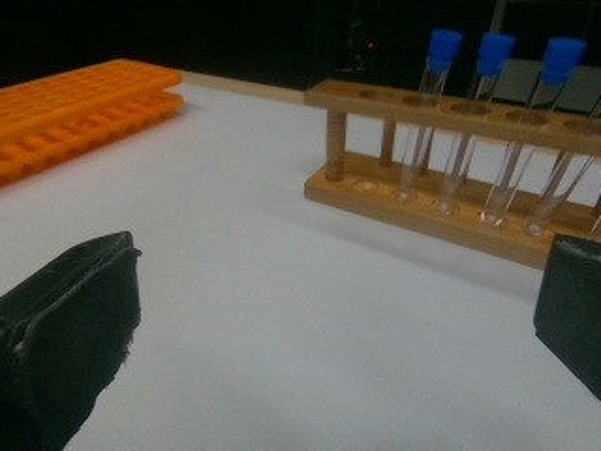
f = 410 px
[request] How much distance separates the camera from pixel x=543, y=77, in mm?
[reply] 217 mm.
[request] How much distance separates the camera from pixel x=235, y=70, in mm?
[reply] 1666 mm.
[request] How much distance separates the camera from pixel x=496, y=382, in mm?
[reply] 192 mm.
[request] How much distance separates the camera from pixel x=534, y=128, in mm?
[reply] 219 mm.
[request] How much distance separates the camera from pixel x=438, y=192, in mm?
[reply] 301 mm.
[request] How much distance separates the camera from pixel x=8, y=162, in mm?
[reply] 349 mm.
